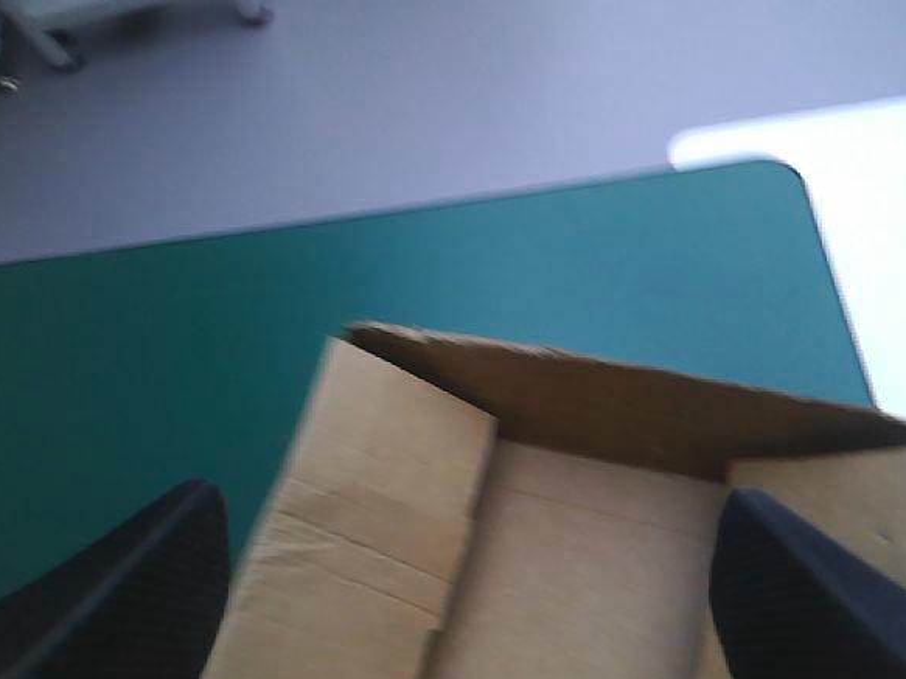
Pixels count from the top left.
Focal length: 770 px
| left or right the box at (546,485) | right |
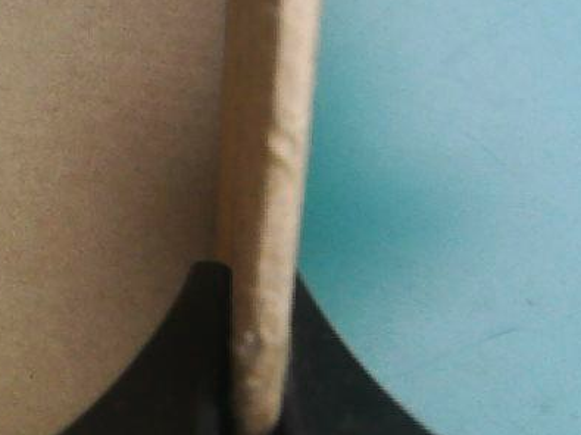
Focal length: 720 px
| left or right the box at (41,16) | left |
